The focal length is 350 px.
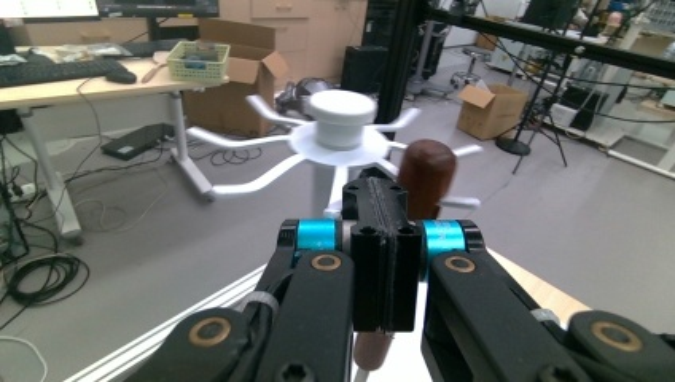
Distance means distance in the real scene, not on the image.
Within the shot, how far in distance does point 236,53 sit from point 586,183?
260.4 cm

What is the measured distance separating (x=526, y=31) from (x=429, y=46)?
3.11m

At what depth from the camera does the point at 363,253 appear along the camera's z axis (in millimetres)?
80

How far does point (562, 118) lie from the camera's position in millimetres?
3176

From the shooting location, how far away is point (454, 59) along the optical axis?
182.88 inches

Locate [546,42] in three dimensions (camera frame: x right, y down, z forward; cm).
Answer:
(64.6, -46.0, 106.0)

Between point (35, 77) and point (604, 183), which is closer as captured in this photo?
point (35, 77)

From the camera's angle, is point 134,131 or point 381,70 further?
point 381,70

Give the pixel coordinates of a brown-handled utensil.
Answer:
(425, 177)

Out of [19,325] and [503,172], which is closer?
[19,325]

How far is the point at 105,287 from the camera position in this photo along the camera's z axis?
1.25 m

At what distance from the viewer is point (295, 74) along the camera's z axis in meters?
3.04

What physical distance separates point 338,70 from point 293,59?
2.045 ft

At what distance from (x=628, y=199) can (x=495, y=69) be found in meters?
2.77

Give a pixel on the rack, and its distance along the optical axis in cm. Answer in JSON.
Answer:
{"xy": [341, 120], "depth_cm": 12.4}

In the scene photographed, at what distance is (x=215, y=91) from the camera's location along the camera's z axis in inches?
87.11

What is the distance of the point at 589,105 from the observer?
314.2cm

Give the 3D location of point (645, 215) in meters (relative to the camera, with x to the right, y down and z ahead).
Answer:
(1.973, 0.159, 2.198)

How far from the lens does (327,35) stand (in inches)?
123.66
